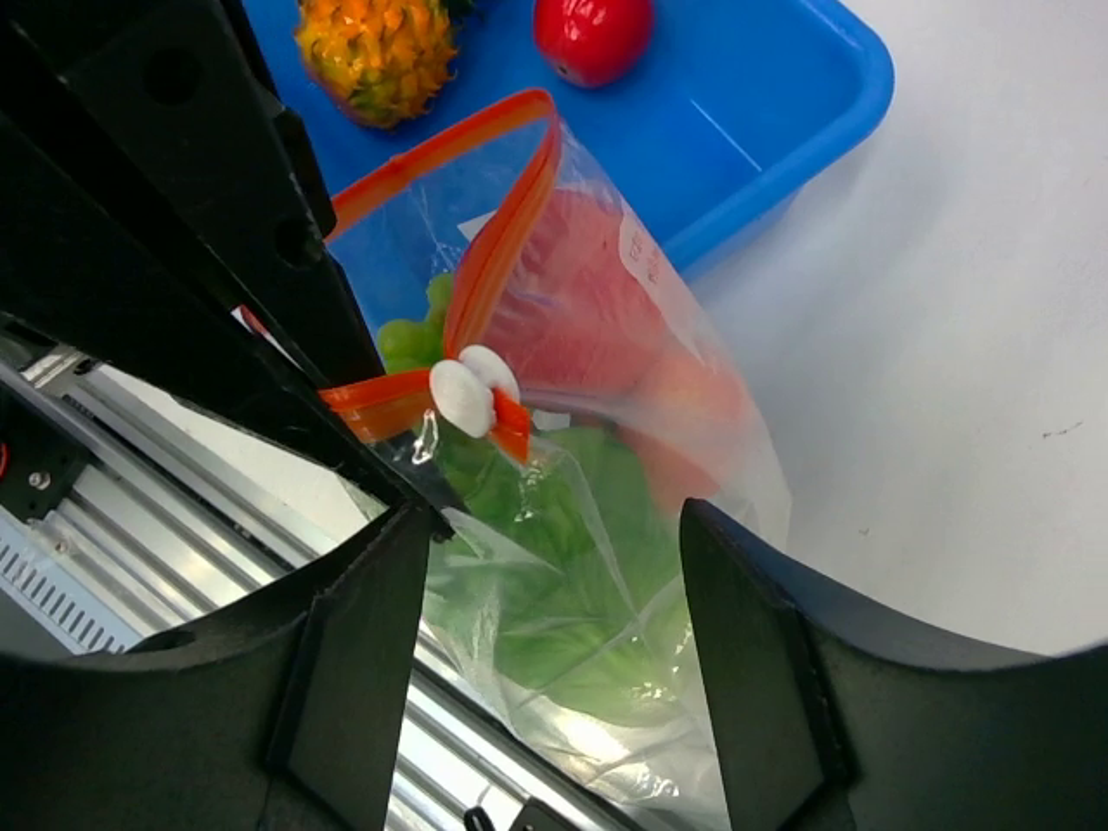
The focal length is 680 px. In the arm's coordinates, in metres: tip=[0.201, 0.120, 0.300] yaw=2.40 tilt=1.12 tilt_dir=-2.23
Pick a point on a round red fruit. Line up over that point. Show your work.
Round red fruit: pixel (591, 38)
Spot straight below the gripper: (641, 564)
Gap right in the image ~ -0.015 m
Gap up in the image ~ 0.336 m
Image right, in the arm's axes = (cos(yaw), sin(yaw)) = (cos(2.40), sin(2.40)) = (-0.737, 0.675)
Image up, in the arm's axes = (-sin(yaw), cos(yaw)) = (-0.675, -0.737)
Move = gap right * image right + gap up * image up = -0.015 * (-0.737, 0.675) + 0.336 * (-0.675, -0.737) = (-0.216, -0.258) m
Goal = tip + move = (0.201, 0.120) + (-0.216, -0.258) = (-0.015, -0.138) m
Distance to move = sqrt((-0.216)**2 + (-0.258)**2) = 0.336 m
Lined up before moving (within 0.02 m)? 0.336 >= 0.02, so no
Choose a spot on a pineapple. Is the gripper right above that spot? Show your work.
Pineapple: pixel (378, 52)
Spot straight below the gripper: (641, 564)
Gap right in the image ~ -0.152 m
Gap up in the image ~ 0.324 m
Image right, in the arm's axes = (cos(yaw), sin(yaw)) = (cos(2.40), sin(2.40)) = (-0.737, 0.675)
Image up, in the arm's axes = (-sin(yaw), cos(yaw)) = (-0.675, -0.737)
Move = gap right * image right + gap up * image up = -0.152 * (-0.737, 0.675) + 0.324 * (-0.675, -0.737) = (-0.107, -0.341) m
Goal = tip + move = (0.201, 0.120) + (-0.107, -0.341) = (0.094, -0.221) m
Distance to move = sqrt((-0.107)**2 + (-0.341)**2) = 0.357 m
Lined up (within 0.02 m)? 0.357 >= 0.02, so no
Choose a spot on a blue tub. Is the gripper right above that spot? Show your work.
Blue tub: pixel (752, 94)
Spot straight below the gripper: (641, 564)
Gap right in the image ~ 0.085 m
Gap up in the image ~ 0.289 m
Image right, in the arm's axes = (cos(yaw), sin(yaw)) = (cos(2.40), sin(2.40)) = (-0.737, 0.675)
Image up, in the arm's axes = (-sin(yaw), cos(yaw)) = (-0.675, -0.737)
Move = gap right * image right + gap up * image up = 0.085 * (-0.737, 0.675) + 0.289 * (-0.675, -0.737) = (-0.258, -0.156) m
Goal = tip + move = (0.201, 0.120) + (-0.258, -0.156) = (-0.057, -0.036) m
Distance to move = sqrt((-0.258)**2 + (-0.156)**2) = 0.301 m
Lined up (within 0.02 m)? 0.301 >= 0.02, so no
